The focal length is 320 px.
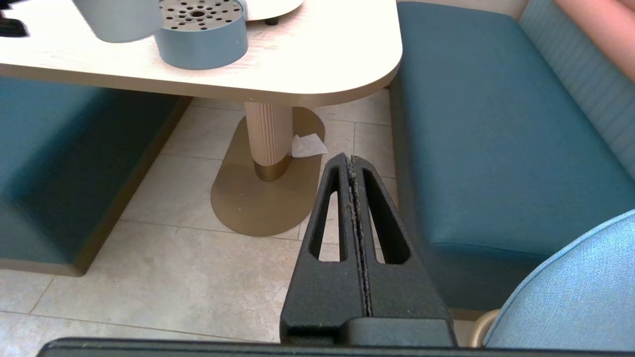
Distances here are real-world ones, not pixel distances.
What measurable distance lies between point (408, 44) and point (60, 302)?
1.358 meters

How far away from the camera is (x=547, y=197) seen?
2.190 ft

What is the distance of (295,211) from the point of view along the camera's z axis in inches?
44.41

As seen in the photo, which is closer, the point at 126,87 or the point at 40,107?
the point at 126,87

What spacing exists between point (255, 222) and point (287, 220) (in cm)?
10.9

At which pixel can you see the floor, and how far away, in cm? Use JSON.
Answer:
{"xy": [174, 258], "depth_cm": 99.9}

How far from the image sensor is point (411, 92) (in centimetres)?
92.1

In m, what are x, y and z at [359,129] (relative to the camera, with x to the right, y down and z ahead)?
(0.176, -0.226, 1.428)

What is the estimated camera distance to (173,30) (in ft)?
1.211

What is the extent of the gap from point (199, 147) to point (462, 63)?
102.5 cm

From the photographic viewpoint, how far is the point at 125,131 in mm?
1003

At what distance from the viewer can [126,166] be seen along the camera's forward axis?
3.425ft

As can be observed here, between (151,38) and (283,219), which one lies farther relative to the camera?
(283,219)

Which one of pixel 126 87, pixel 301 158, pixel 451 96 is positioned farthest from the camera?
pixel 301 158

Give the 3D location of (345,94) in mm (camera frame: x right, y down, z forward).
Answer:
(30, -105, 391)

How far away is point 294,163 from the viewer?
127.0 centimetres

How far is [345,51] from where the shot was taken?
1.455 feet

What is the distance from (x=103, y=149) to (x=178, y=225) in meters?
0.328
